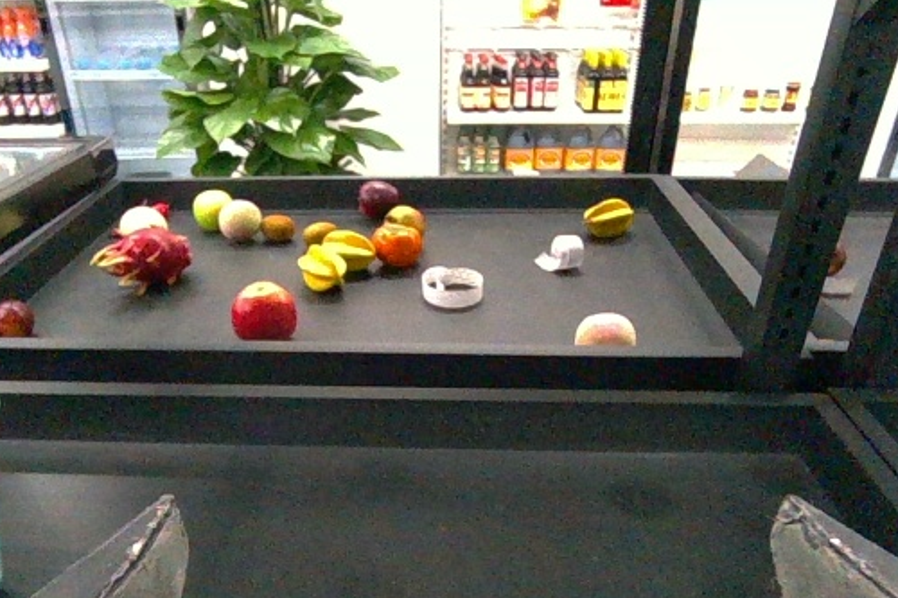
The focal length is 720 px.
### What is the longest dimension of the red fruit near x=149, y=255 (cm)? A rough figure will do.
13 centimetres

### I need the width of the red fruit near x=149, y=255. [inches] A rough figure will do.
4 inches

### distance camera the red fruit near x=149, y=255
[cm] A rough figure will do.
116 centimetres

